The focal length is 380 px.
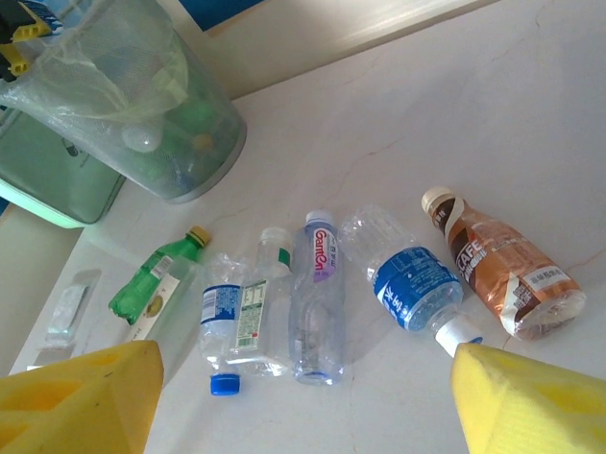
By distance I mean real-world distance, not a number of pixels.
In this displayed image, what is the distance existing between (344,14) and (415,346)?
0.522 meters

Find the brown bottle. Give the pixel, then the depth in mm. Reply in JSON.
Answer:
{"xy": [500, 263], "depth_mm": 283}

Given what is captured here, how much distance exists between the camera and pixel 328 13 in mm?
606

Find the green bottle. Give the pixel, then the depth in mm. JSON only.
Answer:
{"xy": [155, 279], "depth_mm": 495}

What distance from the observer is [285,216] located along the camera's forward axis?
0.512 m

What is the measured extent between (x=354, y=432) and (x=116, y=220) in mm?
624

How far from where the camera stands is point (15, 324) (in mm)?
734

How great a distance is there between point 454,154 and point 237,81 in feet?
1.647

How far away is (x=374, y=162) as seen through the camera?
48.1 cm

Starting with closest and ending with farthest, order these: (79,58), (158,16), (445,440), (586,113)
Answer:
1. (445,440)
2. (586,113)
3. (79,58)
4. (158,16)

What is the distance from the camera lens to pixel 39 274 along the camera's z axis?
2.549ft

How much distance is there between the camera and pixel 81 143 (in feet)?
1.730

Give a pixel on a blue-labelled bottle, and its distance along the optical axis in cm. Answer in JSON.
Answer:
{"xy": [415, 284], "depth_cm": 30.6}

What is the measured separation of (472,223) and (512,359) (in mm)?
262

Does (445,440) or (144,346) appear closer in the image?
(144,346)

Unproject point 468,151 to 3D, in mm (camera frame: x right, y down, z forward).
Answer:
(184, -85, 418)

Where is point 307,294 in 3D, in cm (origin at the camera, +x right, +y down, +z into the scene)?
(0.5, 6.5, 36.6)

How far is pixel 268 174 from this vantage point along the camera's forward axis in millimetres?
579

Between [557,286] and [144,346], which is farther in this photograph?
[557,286]

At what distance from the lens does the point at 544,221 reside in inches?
13.35
